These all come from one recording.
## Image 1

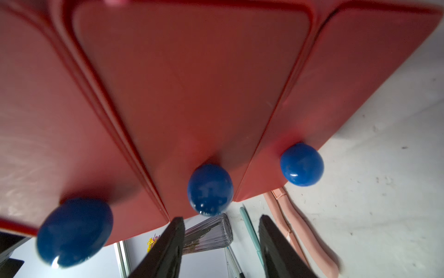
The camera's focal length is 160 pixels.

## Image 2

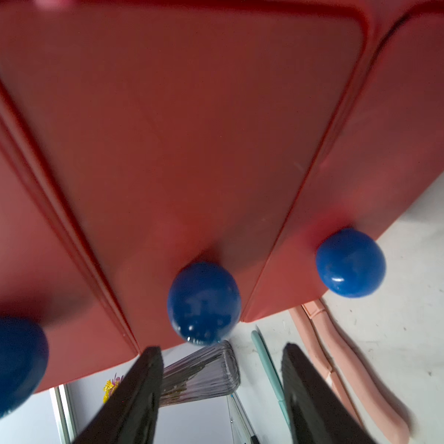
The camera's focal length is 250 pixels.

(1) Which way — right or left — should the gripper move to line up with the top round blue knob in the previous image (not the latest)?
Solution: Right.
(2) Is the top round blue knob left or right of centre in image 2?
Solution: Right.
